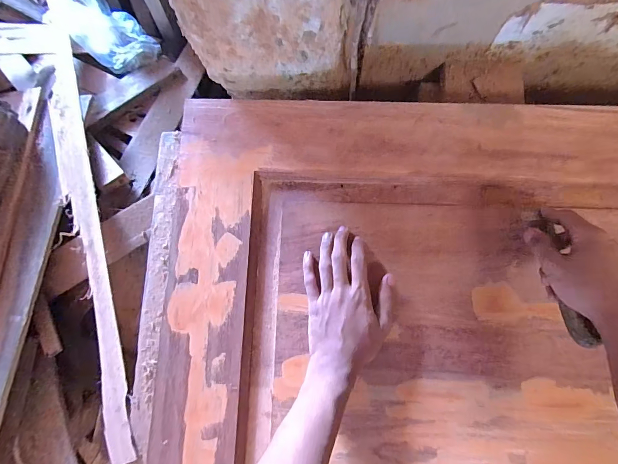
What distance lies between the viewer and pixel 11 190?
0.645 m

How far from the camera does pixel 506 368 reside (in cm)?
39.7

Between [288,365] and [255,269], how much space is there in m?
0.125

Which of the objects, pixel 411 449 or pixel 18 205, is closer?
pixel 411 449

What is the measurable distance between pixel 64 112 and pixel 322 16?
1.912 ft

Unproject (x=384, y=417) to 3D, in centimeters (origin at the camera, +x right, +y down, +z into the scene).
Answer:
(9.0, 21.9, 40.3)

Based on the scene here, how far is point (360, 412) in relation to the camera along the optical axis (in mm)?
403

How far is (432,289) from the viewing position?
1.371ft

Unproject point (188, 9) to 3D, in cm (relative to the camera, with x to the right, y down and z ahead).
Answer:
(-13.6, -25.4, 39.6)

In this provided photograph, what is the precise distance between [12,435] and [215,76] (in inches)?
25.24

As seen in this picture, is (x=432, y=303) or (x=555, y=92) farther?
(x=555, y=92)

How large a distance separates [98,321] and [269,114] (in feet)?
1.314

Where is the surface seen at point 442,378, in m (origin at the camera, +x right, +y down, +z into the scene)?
(0.162, 0.176, 0.404)

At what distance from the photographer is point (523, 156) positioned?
42.5 cm

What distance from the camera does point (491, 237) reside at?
1.378 ft

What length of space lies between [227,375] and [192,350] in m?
0.054

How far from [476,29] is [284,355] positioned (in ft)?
1.737

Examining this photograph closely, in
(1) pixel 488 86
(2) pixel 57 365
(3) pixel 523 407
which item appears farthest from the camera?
(2) pixel 57 365

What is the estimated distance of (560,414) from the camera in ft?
1.268

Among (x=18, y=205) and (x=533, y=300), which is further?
(x=18, y=205)

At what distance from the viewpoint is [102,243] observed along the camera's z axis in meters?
0.588

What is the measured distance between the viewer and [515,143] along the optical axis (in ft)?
1.398

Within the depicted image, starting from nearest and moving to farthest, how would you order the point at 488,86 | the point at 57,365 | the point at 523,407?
the point at 523,407, the point at 488,86, the point at 57,365
